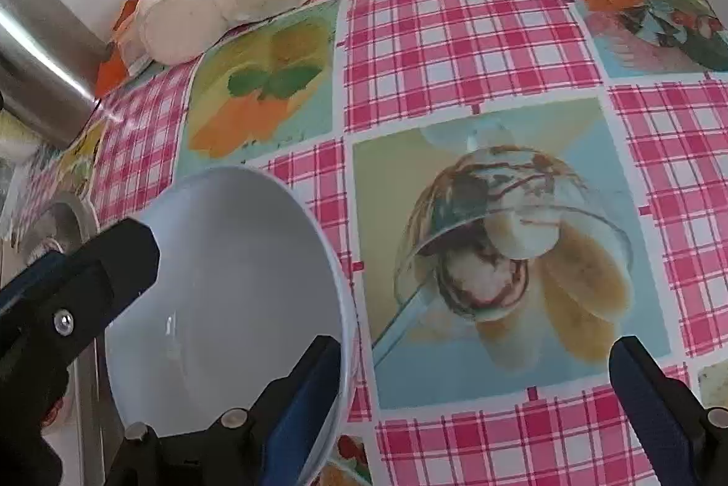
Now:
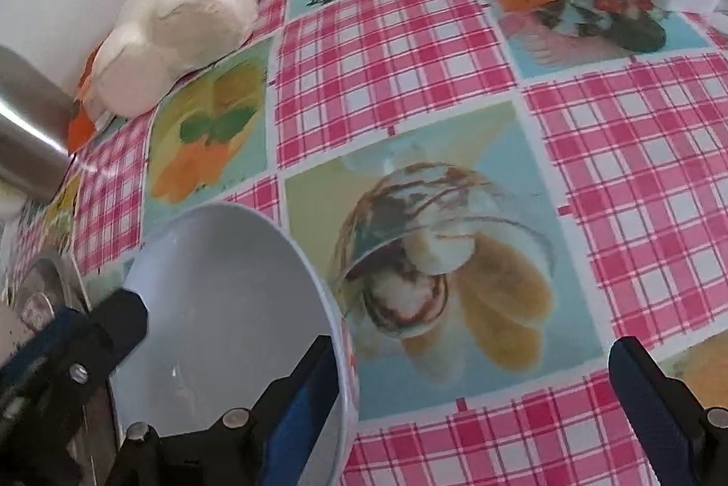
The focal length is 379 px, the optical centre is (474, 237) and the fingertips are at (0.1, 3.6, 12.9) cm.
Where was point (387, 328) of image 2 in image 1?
[461, 310]
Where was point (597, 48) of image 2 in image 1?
[675, 60]
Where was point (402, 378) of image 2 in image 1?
[473, 363]
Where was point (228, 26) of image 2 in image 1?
out of view
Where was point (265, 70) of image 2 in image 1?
[332, 30]
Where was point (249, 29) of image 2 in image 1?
out of view
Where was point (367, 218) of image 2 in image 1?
[446, 194]
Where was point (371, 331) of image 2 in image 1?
[442, 311]
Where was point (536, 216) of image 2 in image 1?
[618, 213]
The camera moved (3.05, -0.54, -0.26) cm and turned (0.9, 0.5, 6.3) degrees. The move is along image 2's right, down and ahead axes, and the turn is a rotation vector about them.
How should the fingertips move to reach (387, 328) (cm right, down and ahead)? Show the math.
Same point in image 1: (461, 310)
Lens distortion: small
With the camera's turn undone = (461, 310) rotated by (-0.9, -0.5, -6.3) degrees = (466, 317)
Disparity in x = 466 - 387 = 79 px
Pixels from centre = 466 - 474 = -8 px
Depth = (focal length · move right - pixels from centre · move ahead) / disparity = (379 · 3.05 - (-8) · (-0.26)) / 79 = (1155.95 - 2.08) / 79 = 1153.87 / 79 = 14.6 cm
Right of the camera ≈ -3.5 cm
Down from the camera ≈ 3.7 cm
Offset = (right, down, depth) - fingertips = (-3.5, 3.7, 14.6) - (0.1, 3.6, 12.9) = (-3.6, 0.1, 1.7) cm
Between the fingers? no
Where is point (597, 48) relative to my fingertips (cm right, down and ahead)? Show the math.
Same point in image 1: (675, 60)
Lens distortion: too large to triangulate
Depth by eye ≈ 16.5 cm
Right of the camera ≈ 6.1 cm
Down from the camera ≈ -9.4 cm
Offset = (right, down, depth) - fingertips = (6.1, -9.4, 16.5) - (0.1, 3.6, 12.9) = (6.0, -13.0, 3.6) cm
Between the fingers? no
